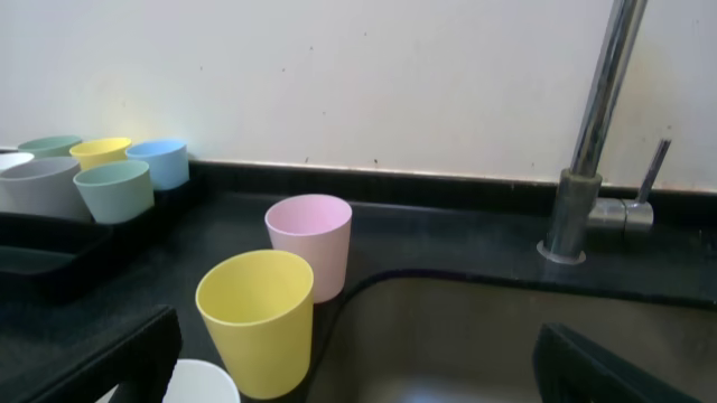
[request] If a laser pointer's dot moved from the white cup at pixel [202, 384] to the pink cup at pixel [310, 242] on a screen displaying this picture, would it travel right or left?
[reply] right
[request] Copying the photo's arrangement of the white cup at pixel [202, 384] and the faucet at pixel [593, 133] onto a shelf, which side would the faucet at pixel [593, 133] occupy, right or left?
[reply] right
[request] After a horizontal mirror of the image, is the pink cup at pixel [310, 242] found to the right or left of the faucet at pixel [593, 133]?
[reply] right
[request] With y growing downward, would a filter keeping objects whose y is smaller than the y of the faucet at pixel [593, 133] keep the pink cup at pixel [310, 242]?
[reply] no
